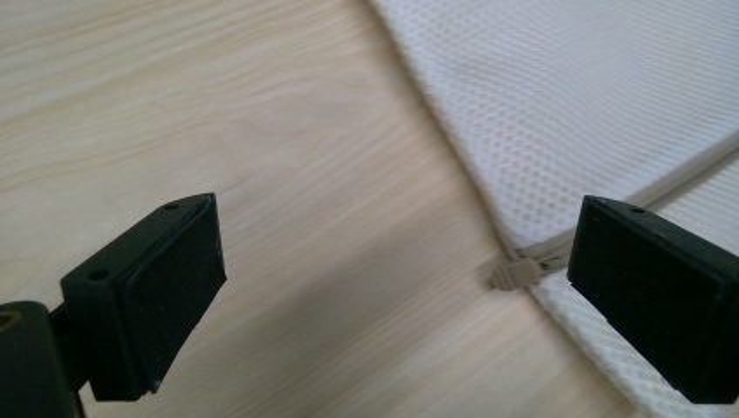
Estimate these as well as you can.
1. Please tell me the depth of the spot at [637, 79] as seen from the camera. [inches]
7.3 inches
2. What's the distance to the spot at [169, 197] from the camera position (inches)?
5.4 inches
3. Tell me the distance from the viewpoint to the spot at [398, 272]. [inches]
5.6 inches
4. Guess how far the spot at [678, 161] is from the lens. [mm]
178 millimetres
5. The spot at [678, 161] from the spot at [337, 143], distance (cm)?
16.1 centimetres
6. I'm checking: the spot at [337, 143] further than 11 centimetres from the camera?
yes
